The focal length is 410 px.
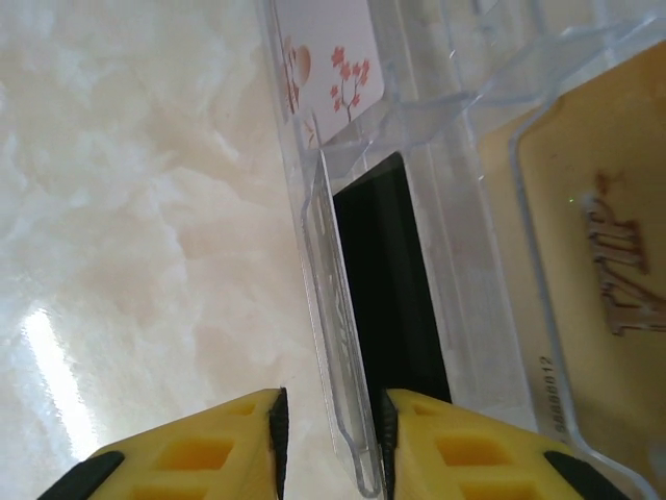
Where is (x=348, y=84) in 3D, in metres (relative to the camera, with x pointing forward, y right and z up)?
(0.118, 0.004, 0.049)

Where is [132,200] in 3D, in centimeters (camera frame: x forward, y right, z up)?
(14.7, -7.3, 2.0)

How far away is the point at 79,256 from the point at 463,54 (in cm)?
16.2

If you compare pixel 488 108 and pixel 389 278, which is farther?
pixel 488 108

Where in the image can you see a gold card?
[583, 260]

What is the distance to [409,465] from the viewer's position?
0.215 feet

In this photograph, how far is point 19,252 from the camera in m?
0.144

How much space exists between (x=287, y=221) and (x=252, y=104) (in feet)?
0.152

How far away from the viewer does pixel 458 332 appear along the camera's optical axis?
147 millimetres

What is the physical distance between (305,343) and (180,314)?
4.5cm

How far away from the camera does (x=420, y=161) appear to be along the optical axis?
0.503 feet

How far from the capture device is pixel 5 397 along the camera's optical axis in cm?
13.8

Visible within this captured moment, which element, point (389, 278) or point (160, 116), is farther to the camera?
point (160, 116)

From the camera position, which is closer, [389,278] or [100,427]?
[389,278]

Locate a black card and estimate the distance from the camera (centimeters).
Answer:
[390,292], 10.9 centimeters

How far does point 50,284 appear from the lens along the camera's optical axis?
5.63 inches

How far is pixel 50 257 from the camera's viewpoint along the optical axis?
0.144 m

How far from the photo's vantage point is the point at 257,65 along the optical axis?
155 millimetres

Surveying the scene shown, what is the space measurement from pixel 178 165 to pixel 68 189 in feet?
0.132
